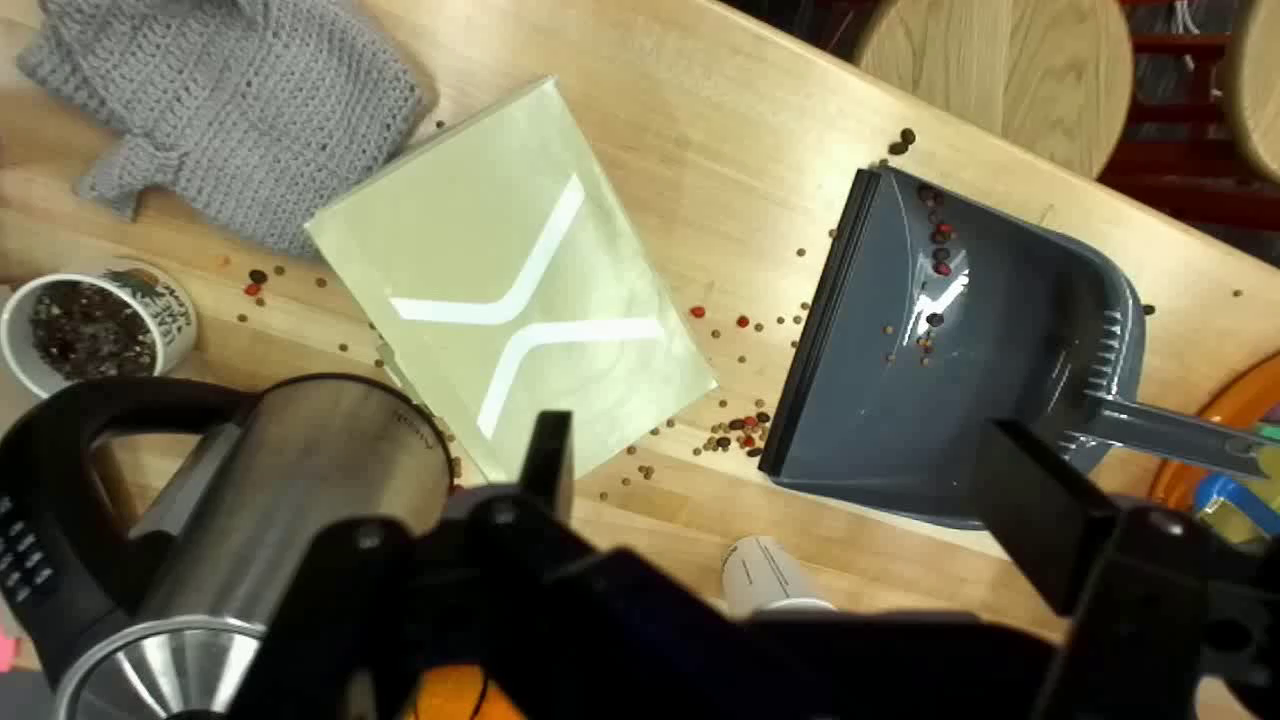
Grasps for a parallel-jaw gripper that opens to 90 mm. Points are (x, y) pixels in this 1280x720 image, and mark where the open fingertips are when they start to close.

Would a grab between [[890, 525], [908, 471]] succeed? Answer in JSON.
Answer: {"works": true}

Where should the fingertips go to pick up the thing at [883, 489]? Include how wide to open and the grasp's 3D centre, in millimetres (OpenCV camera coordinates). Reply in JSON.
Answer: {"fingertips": [[901, 534], [910, 468]], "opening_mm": 56, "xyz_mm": [194, 104, 537]}

